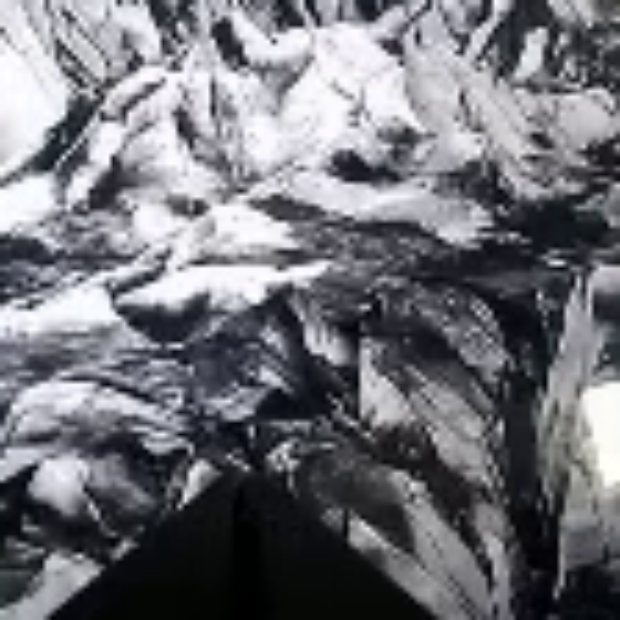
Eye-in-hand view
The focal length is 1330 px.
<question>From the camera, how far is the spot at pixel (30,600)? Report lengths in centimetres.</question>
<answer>About 47.9 centimeters</answer>
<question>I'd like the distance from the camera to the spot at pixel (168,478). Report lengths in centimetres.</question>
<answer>About 50.1 centimeters</answer>
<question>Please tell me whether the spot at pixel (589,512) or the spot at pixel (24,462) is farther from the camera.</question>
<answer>The spot at pixel (589,512)</answer>
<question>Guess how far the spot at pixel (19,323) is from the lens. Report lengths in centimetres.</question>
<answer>About 48.4 centimeters</answer>
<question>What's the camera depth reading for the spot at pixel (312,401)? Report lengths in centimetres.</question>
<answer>About 52.3 centimeters</answer>
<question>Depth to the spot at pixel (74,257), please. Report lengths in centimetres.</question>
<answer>About 49.3 centimeters</answer>
